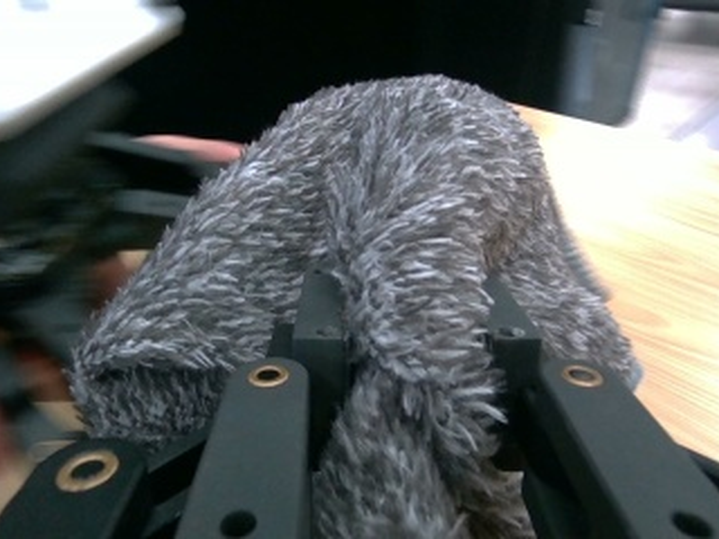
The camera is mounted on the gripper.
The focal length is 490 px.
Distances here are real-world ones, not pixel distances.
distance from the spot at <661, 90> to the spot at <223, 320> is roughly 2598 mm
Along the camera's viewing axis, the spot at <223, 320> is 89 mm out.
The estimated distance from the spot at <628, 97> to the grey cloth at pixel <410, 257> is 2001 mm.
The estimated depth of the grey cloth at pixel <410, 257> from the camera is 82 mm.
The distance from the camera to the spot at <526, 37> comes out to 1279 mm.
The spot at <526, 37> and the spot at <610, 281> sit about 1179 mm from each other.
